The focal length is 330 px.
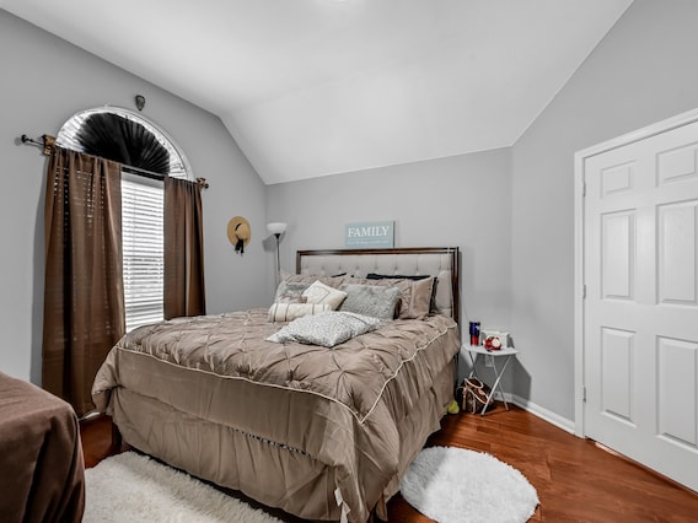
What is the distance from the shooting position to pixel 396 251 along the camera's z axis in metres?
3.46

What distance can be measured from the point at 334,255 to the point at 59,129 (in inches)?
102

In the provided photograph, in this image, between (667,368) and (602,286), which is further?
(602,286)

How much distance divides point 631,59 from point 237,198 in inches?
146

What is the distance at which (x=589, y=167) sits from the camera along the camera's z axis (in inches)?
93.8

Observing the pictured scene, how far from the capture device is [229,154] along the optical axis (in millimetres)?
3880

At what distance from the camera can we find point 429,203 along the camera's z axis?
3.39 m

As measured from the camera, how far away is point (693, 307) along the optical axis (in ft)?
6.06

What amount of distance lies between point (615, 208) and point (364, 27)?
213cm

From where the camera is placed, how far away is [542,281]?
2.73 meters

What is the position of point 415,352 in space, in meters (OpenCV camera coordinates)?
(0.40, 0.55, 1.99)

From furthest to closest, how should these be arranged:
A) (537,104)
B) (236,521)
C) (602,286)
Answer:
(537,104) > (602,286) > (236,521)

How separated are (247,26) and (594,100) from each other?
2.52m

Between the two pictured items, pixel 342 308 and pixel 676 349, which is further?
pixel 342 308

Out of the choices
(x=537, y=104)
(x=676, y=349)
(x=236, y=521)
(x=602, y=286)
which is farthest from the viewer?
(x=537, y=104)

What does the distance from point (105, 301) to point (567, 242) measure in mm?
3696

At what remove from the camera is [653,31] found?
201 cm

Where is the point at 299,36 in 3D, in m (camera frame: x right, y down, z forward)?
(-0.37, -1.67, 2.43)

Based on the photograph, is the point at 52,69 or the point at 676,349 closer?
the point at 676,349

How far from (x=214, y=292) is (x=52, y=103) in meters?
2.07

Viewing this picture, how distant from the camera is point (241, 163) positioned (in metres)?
4.05

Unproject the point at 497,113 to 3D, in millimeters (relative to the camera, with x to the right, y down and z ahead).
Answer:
(1284, -1285, 2859)

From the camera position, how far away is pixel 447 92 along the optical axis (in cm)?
284
